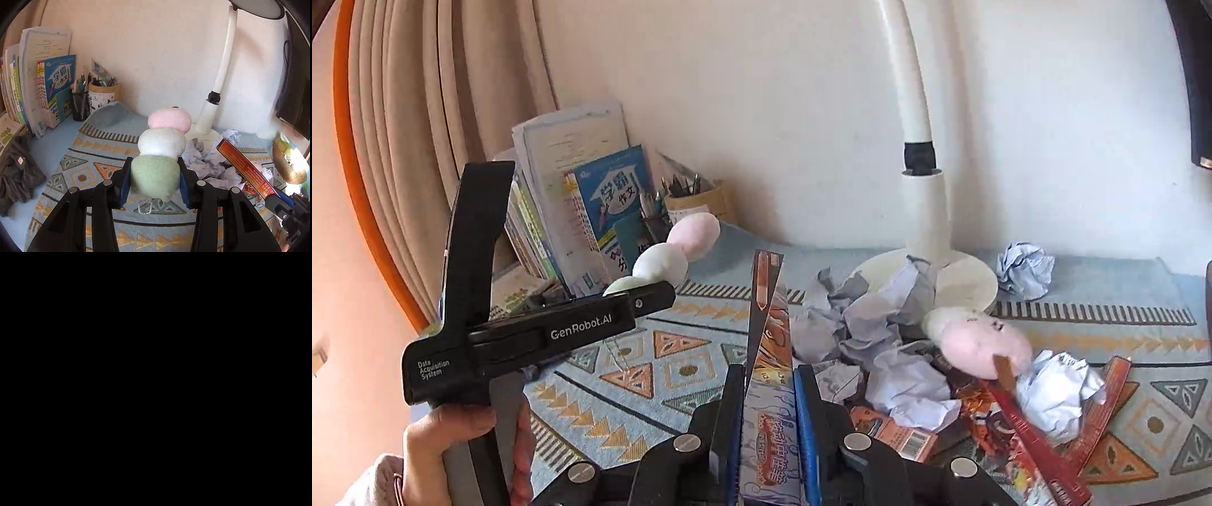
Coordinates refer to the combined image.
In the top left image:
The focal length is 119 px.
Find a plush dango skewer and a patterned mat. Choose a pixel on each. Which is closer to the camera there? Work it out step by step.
Plush dango skewer: pixel (163, 143), depth ≈ 12.0 cm
Patterned mat: pixel (91, 155), depth ≈ 23.4 cm
Comparison: 12.0 < 23.4
Closer to the camera: plush dango skewer
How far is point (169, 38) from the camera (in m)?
0.266
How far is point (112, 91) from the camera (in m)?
0.281
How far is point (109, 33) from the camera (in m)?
0.254
